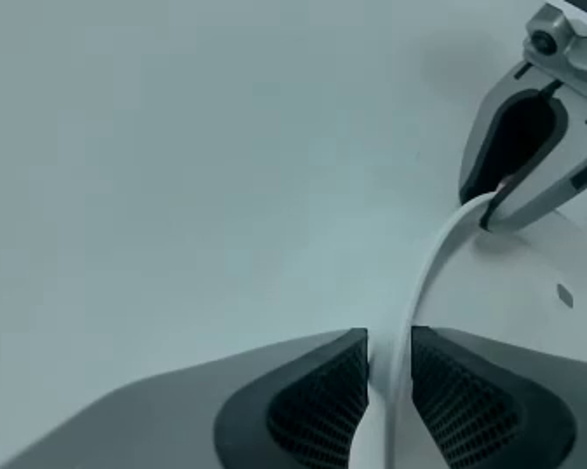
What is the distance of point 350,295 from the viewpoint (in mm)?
203

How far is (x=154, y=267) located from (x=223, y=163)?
0.07 metres

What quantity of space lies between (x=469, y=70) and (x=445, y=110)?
0.10 meters

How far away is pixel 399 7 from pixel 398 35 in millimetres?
45

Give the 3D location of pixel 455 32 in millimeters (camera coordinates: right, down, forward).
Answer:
(200, -278, 245)

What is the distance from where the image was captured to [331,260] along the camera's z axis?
19.8 cm

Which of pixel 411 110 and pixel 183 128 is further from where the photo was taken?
pixel 411 110

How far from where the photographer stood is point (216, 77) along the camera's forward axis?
165 mm

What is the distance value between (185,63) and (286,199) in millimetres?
114

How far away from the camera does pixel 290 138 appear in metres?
0.18

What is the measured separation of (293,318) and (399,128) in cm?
18.6

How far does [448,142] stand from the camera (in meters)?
0.24

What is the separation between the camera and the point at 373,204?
0.685 feet

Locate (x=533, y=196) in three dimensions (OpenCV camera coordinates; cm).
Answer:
(12.5, -1.7, 9.9)

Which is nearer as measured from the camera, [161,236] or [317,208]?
[161,236]

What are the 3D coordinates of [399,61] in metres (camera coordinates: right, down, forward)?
(0.096, -0.175, 0.214)

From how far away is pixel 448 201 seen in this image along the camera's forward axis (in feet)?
0.77

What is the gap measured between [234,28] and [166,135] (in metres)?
0.09

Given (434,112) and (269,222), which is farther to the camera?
(434,112)

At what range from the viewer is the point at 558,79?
0.08m

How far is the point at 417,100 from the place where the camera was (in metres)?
0.22
